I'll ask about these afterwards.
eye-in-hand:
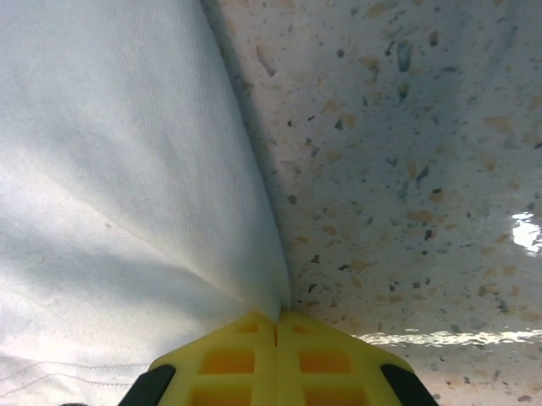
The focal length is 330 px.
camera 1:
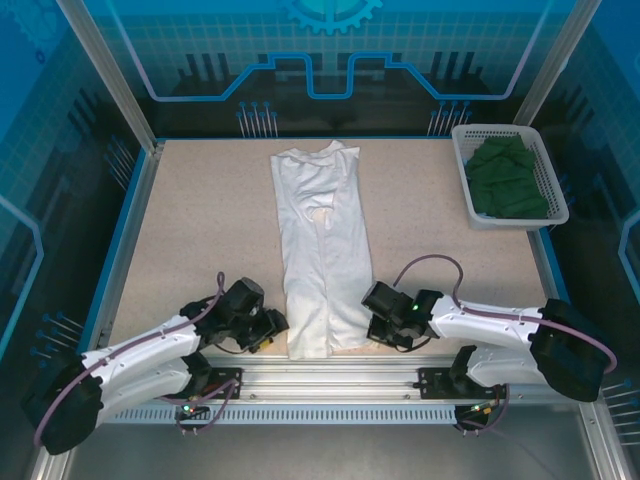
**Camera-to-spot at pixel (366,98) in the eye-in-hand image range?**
6.4 cm

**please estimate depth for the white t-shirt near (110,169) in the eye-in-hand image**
8.6 cm

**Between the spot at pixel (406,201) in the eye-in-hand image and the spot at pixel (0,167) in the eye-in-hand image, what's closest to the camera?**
The spot at pixel (406,201) in the eye-in-hand image

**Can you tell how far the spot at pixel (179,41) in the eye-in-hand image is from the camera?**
7.0 cm

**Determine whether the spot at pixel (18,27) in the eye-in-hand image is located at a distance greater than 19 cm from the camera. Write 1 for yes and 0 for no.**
0

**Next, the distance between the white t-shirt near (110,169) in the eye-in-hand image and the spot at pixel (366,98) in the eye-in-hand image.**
6.5 cm

